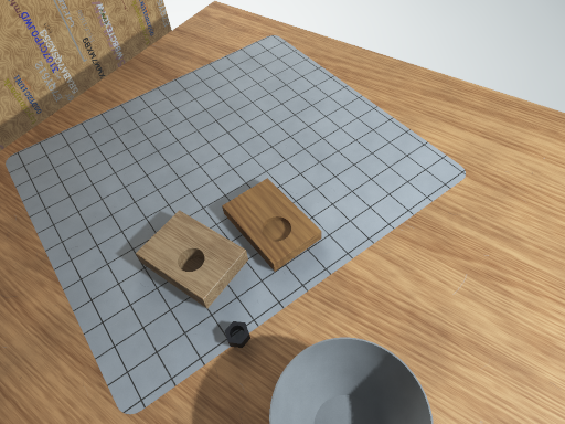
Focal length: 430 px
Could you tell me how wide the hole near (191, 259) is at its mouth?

26 mm

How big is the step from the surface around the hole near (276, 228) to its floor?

6 mm

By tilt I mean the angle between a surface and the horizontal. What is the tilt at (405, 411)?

58°

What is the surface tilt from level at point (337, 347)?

65°

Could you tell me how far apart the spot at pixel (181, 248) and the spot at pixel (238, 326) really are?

96 mm

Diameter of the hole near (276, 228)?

30 mm

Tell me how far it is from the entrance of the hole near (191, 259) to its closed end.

18 mm

